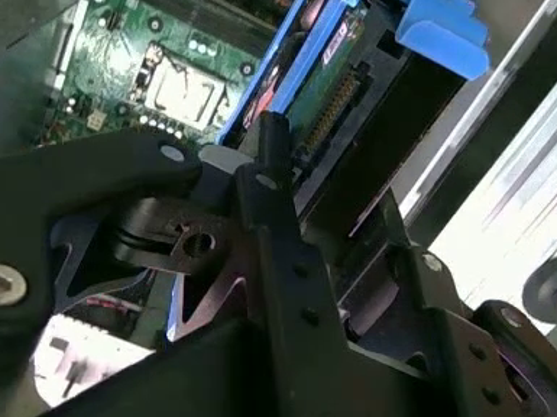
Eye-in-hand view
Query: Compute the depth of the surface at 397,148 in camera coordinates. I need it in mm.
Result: Its depth is about 135 mm.
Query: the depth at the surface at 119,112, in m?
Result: Close to 0.457 m.
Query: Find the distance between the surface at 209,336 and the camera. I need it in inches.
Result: Roughly 3.2 in.
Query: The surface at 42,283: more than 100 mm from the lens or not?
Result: Nope
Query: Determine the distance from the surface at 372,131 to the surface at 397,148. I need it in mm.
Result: It comes to 7 mm.
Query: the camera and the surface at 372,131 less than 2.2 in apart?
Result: Nope
